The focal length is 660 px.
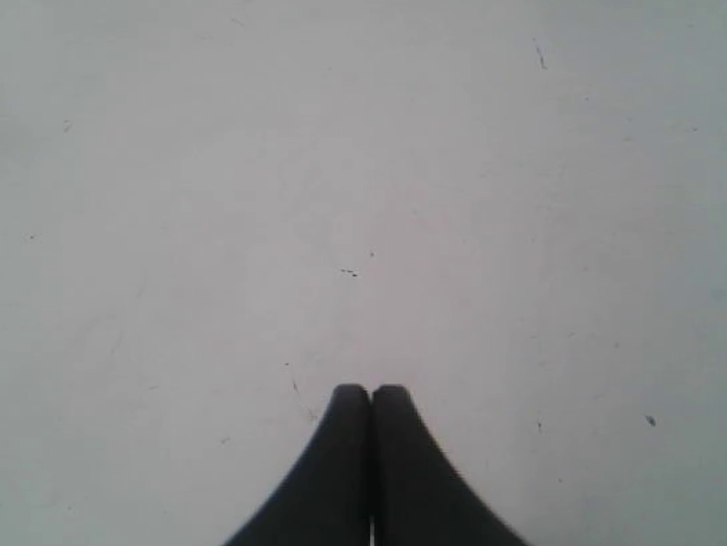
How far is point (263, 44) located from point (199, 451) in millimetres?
334

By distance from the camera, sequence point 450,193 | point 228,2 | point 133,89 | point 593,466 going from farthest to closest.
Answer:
point 228,2 > point 133,89 > point 450,193 > point 593,466

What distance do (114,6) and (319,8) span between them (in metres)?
0.187

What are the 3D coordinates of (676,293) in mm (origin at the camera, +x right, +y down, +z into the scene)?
(129, 8, 276)

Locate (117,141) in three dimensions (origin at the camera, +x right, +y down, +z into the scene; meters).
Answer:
(-0.150, -0.080, 0.402)

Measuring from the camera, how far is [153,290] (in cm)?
30.5

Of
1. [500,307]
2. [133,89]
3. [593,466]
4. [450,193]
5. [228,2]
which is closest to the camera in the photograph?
[593,466]

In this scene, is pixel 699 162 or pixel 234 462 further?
pixel 699 162

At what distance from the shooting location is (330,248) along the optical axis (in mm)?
314

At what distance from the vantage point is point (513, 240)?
30.6 centimetres

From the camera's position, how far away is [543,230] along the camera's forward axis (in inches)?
12.18

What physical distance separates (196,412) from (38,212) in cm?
17.3

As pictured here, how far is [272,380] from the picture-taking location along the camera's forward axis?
0.262 metres

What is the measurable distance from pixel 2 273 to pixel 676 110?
364 millimetres

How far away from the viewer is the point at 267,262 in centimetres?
31.1

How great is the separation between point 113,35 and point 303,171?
0.263 m

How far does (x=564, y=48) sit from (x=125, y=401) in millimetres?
343

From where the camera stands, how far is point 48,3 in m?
0.590

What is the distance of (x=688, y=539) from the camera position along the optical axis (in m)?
0.205

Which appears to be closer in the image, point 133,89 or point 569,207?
point 569,207

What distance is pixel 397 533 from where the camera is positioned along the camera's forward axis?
0.074 meters

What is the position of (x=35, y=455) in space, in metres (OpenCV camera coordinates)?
(-0.121, 0.067, 0.248)

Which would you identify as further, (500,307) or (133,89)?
(133,89)
